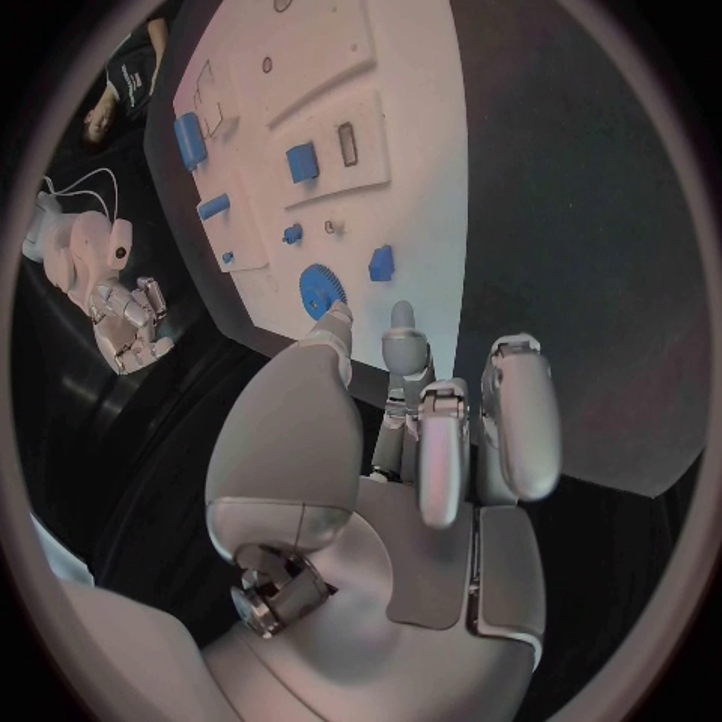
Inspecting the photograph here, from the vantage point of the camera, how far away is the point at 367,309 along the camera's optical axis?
0.193 meters

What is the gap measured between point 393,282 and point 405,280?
1.1 centimetres

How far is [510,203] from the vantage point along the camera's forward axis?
88 mm

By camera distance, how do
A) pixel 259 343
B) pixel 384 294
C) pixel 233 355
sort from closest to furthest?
pixel 384 294
pixel 259 343
pixel 233 355

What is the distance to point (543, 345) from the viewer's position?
0.391 feet

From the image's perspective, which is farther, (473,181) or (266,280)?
(266,280)

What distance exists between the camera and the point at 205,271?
0.372 metres

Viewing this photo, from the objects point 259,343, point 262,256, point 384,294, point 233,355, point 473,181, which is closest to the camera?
point 473,181

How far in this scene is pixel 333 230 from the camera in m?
0.147

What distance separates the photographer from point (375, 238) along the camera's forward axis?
0.148 m

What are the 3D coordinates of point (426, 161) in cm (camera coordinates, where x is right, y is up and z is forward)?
(3.9, 9.9, 9.8)

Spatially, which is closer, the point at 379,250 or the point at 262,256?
the point at 379,250

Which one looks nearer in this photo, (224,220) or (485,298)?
(485,298)

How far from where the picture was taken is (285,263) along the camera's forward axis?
0.713 feet

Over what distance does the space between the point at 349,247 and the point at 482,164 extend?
0.114m

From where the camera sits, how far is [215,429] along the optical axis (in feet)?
2.270

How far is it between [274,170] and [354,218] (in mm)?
91

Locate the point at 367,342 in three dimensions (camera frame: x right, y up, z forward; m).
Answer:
(0.005, 0.017, 0.220)

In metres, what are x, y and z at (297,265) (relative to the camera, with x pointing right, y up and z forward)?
(-0.074, 0.086, 0.209)

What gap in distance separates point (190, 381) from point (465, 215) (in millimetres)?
1391

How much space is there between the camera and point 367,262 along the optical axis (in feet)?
0.536

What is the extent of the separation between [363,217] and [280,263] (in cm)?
12.8

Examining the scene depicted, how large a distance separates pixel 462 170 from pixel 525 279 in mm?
70
